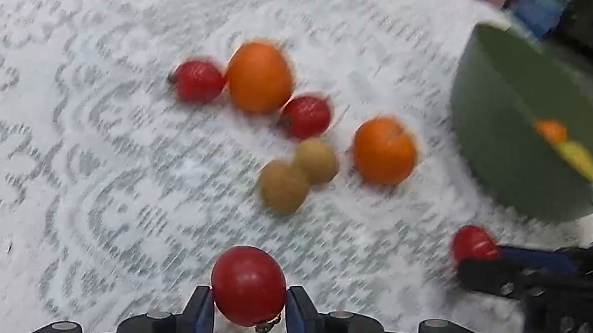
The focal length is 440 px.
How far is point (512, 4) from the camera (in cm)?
213.9
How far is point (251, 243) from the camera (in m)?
0.23
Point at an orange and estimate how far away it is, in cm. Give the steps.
Location: (383, 145)
Opposite edges: (363, 124), (404, 179)
Size in pixels = sqrt((404 - 363)^2 + (179 - 124)^2) = 69 px
Physical size: about 4.4 cm
Distance = focal length * physical size / size in pixels = 440 * 4.4 / 69 = 28.1 cm
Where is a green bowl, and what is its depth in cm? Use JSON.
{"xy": [536, 82], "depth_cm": 37.4}
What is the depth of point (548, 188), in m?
0.26
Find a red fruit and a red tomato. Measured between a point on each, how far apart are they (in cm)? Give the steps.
Red fruit: pixel (305, 116), depth: about 26.9 cm
Red tomato: pixel (247, 282), depth: about 14.6 cm
Difference across the image: about 8.6 cm
Depth difference = 26.9 - 14.6 = 12.3 cm
Straight-line distance = sqrt(difference across the image^2 + depth difference^2) = sqrt(8.6^2 + 12.3^2) = 15.0 cm
